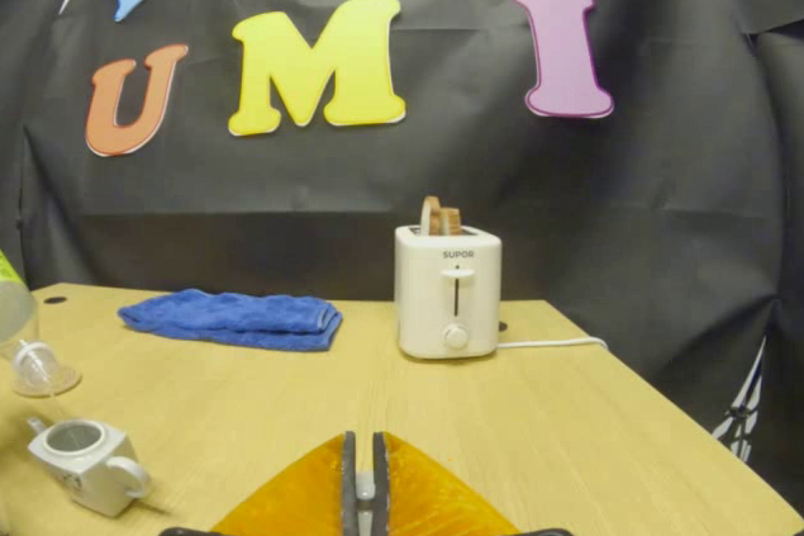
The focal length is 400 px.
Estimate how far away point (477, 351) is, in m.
0.480
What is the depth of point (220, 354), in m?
0.507
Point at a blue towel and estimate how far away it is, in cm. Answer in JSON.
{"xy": [274, 322], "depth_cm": 56.5}
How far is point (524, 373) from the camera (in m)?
0.428
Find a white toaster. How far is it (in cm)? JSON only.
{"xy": [448, 265], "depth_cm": 46.2}
